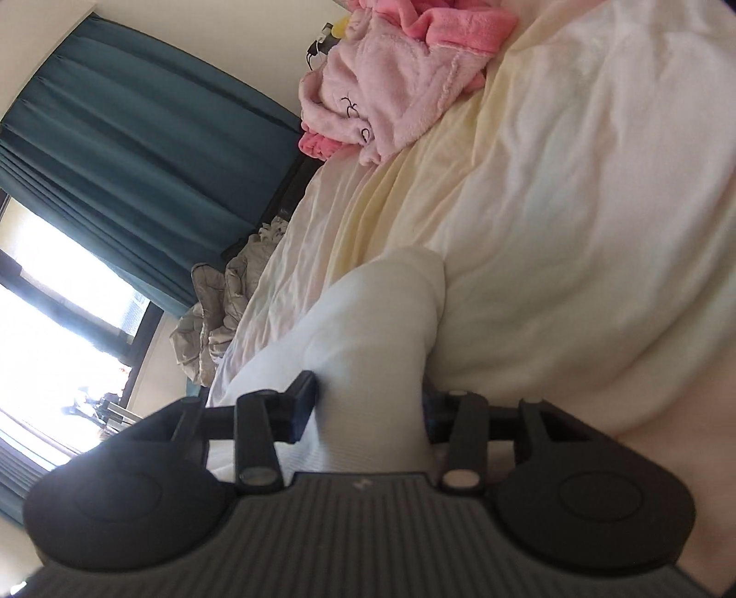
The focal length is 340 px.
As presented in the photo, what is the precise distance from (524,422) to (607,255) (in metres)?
0.085

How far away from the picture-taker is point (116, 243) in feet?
4.345

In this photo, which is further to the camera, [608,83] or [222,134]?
[222,134]

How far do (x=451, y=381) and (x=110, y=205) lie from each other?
1.777 m

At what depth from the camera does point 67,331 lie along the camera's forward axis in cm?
136.9

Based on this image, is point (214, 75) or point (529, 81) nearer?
point (529, 81)

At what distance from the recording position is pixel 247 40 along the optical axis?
1.216m

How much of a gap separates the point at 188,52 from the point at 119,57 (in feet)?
1.421

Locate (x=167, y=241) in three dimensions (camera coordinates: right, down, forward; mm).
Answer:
(-930, -265, 1454)

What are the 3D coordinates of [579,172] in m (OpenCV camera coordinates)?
(0.108, -0.061, 0.137)

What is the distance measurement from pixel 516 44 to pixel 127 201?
1.724 m

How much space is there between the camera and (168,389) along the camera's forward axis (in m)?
1.531

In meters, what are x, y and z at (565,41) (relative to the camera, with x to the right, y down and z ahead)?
(0.154, -0.193, 0.171)

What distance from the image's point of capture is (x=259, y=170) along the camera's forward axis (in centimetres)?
166.2

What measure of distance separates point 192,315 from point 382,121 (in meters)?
1.267

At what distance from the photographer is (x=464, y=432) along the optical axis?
0.074 meters

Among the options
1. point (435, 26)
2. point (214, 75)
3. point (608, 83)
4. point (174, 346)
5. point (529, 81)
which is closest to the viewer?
point (608, 83)

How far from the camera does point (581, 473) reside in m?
0.050

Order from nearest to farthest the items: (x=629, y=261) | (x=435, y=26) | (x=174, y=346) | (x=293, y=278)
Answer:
(x=629, y=261)
(x=435, y=26)
(x=293, y=278)
(x=174, y=346)

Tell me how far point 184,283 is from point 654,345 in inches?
65.80

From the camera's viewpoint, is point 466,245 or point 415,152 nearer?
point 466,245

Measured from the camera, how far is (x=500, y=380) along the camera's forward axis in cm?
14.0

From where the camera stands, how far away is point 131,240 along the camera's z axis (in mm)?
1366
